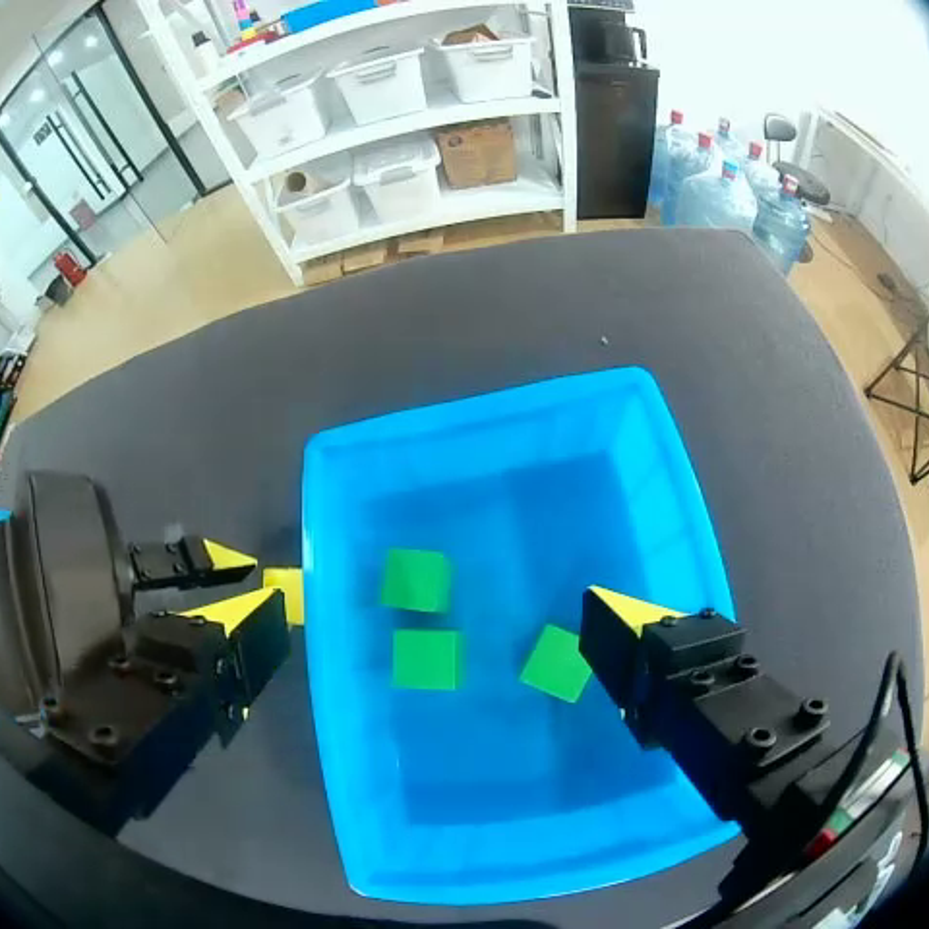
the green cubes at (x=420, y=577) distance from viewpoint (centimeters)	19
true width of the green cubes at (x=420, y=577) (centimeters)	3
